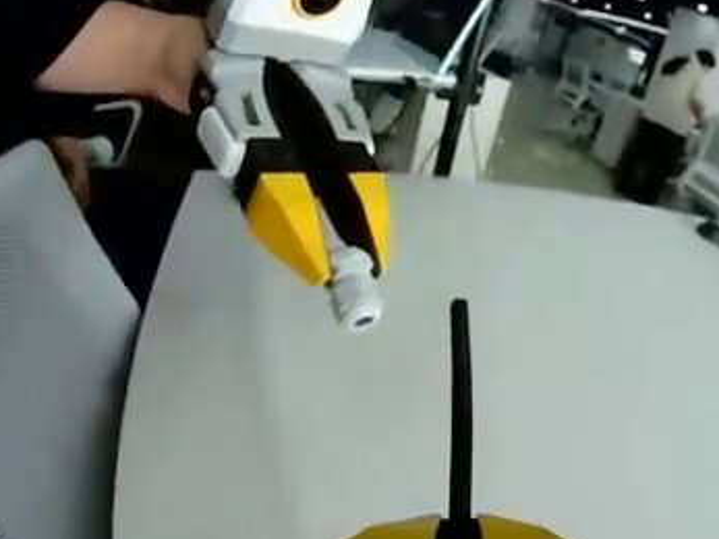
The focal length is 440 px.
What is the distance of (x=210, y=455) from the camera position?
0.798 ft

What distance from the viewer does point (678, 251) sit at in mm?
592

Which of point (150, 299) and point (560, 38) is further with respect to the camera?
point (560, 38)

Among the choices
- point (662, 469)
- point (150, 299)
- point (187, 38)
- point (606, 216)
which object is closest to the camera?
point (187, 38)

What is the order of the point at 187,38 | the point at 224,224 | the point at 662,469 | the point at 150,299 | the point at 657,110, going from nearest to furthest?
the point at 187,38
the point at 662,469
the point at 150,299
the point at 224,224
the point at 657,110

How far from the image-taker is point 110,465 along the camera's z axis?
24.1cm

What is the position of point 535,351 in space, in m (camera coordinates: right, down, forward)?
(0.151, 0.070, 0.353)

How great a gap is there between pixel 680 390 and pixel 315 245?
0.373 m

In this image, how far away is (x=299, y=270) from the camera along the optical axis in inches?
6.90

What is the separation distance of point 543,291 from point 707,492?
0.864 ft

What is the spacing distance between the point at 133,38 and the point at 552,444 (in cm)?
39.7

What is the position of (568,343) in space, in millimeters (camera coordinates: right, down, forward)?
(191, 67, 366)

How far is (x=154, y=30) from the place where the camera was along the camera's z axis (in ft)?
0.757

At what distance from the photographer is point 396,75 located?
552 millimetres

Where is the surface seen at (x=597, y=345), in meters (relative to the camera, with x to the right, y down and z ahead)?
(0.224, 0.070, 0.367)

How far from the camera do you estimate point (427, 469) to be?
250mm

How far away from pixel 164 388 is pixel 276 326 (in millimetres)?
104

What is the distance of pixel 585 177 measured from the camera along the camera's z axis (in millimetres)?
3124

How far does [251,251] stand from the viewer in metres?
0.424

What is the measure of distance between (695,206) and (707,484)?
2754mm

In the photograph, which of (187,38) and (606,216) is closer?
(187,38)

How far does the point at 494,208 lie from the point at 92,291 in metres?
0.500
